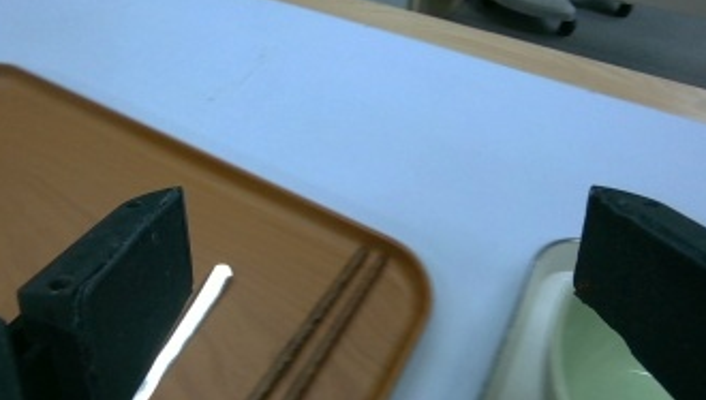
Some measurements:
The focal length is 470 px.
How far back from the lens is the spot at (x=5, y=165)?
27.8 cm
From where this photo was taken, how far away is the spot at (x=279, y=75)?
36.1 cm
ok so the spot at (x=93, y=321) and the spot at (x=56, y=24), which one is further away from the camera in this shot
the spot at (x=56, y=24)
What's the camera depth reading for the spot at (x=339, y=178)?
28.4 cm
Compute the depth of the spot at (x=362, y=208) in camera coordinates.
26.8 cm
For this image, is the spot at (x=108, y=304) less than 10 cm away from the camera? Yes or no?
yes
